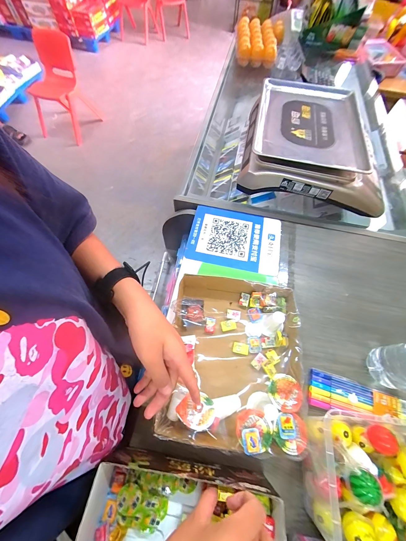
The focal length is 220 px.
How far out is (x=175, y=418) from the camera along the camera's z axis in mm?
318

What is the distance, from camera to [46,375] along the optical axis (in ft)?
0.56

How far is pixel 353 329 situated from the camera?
0.41 meters

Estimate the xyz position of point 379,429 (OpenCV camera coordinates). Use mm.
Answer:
(228, 205, 283)

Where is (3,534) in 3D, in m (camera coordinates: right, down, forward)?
(-0.150, 0.199, 0.165)

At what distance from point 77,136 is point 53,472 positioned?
2.44 metres

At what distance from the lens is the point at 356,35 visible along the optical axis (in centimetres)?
101.3

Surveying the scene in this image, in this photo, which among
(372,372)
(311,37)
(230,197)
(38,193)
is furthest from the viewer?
(311,37)

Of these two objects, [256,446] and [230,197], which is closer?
[256,446]

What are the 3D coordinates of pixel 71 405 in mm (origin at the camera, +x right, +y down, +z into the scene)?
(-121, 124, 202)

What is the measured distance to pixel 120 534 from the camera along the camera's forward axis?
0.870 ft

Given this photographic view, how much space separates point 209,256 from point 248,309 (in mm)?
137

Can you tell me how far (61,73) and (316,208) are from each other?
2.54m

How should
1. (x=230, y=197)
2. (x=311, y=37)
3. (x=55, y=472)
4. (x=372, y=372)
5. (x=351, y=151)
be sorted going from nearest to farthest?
1. (x=55, y=472)
2. (x=372, y=372)
3. (x=351, y=151)
4. (x=230, y=197)
5. (x=311, y=37)

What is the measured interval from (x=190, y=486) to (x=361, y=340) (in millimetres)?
362

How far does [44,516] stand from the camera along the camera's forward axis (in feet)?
0.68

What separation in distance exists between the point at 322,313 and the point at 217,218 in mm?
296

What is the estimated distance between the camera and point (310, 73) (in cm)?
82.0

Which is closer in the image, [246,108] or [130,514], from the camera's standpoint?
[130,514]

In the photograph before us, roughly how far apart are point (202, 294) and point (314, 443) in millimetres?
275

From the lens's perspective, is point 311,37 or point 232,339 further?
point 311,37

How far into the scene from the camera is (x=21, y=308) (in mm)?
152

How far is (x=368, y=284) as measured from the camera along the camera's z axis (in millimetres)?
449
